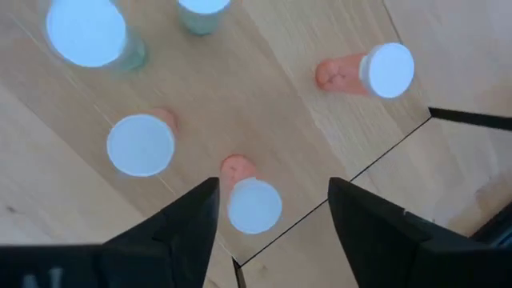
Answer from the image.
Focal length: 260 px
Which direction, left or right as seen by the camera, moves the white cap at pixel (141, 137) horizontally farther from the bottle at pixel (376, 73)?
Left
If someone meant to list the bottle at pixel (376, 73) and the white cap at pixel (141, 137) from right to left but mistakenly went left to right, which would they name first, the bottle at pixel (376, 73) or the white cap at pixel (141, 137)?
The white cap
